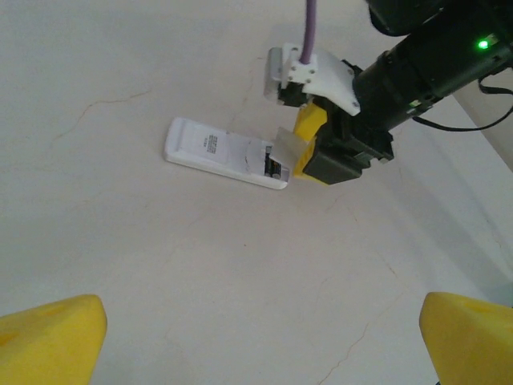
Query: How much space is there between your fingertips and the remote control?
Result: 26 cm
